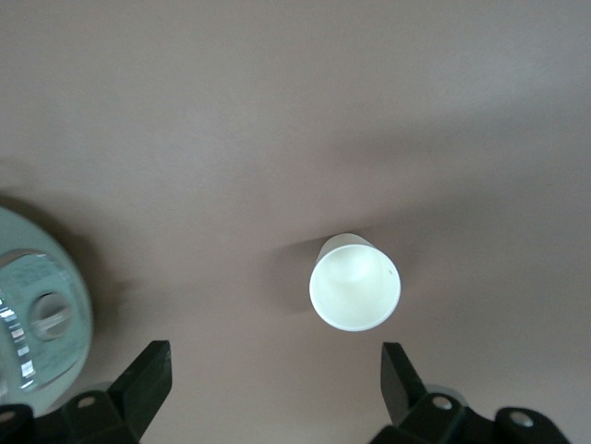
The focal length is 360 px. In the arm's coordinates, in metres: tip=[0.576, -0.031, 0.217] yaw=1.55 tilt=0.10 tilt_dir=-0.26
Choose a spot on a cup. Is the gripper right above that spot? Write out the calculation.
Cup: at (355, 279)
Spot straight below the gripper: (293, 246)
Offset right in the image ~ 0.066 m
Offset up in the image ~ -0.038 m
Image right, in the arm's axes = (cos(yaw), sin(yaw)) = (cos(1.55), sin(1.55)) = (0.021, 1.000)
Image up, in the arm's axes = (-sin(yaw), cos(yaw)) = (-1.000, 0.021)
Move = offset right * image right + offset up * image up = 0.066 * (0.021, 1.000) + (-0.038) * (-1.000, 0.021) = (0.039, 0.065) m
New position = tip + move = (0.576, -0.031) + (0.039, 0.065) = (0.615, 0.034) m
Distance to move = sqrt(0.039**2 + 0.065**2) = 0.076 m
Lined up (within 0.02 m)? 0.076 >= 0.02, so no
